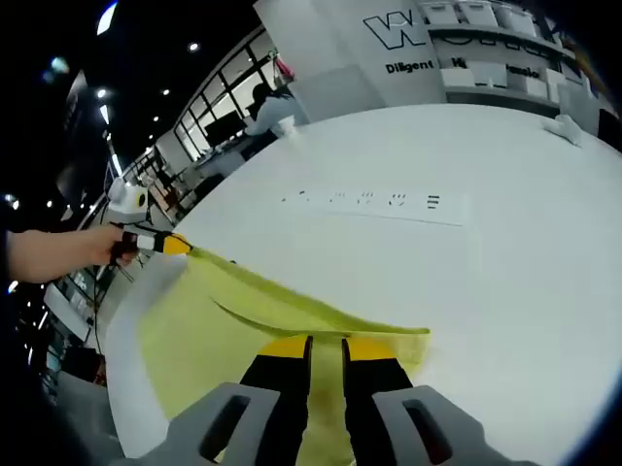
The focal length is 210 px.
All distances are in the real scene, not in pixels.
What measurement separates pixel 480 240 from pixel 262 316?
0.210m

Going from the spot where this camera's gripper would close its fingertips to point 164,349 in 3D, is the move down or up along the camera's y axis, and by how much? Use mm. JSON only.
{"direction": "down", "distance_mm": 83}

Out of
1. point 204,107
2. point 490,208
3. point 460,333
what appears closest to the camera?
point 460,333

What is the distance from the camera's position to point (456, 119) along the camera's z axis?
35.6 cm

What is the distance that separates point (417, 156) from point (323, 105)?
2.685 feet

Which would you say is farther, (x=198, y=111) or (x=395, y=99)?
(x=198, y=111)

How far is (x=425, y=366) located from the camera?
101mm

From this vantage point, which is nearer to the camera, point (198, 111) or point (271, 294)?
point (271, 294)

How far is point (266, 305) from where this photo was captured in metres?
0.185

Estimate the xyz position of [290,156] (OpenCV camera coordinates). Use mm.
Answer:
(-91, -238, 522)

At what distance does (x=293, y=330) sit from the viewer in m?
0.154

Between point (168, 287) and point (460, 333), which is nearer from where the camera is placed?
point (460, 333)

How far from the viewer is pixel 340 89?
851mm

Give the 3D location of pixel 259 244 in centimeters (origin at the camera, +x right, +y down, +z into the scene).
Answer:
(-8.6, 0.0, 26.7)

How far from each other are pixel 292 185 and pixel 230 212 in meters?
0.149

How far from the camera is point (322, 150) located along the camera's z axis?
0.454 meters

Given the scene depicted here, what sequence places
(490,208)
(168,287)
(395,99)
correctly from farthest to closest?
(395,99)
(168,287)
(490,208)

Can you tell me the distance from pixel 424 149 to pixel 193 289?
0.427 metres

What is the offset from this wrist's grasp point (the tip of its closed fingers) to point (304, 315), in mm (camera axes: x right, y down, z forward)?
(-27, 4, 36)

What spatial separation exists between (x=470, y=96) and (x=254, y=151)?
7.517 ft

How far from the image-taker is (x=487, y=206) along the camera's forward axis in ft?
0.538

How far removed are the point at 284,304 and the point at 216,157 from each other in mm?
2449

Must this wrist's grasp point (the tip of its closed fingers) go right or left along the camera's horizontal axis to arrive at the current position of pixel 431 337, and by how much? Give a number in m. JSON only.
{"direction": "right", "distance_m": 0.061}

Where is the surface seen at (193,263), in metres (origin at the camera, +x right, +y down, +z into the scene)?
(-0.219, 0.033, 0.298)

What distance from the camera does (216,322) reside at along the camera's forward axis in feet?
0.614

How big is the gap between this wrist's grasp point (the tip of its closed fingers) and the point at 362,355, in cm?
4.6

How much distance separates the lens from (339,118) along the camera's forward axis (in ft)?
2.288
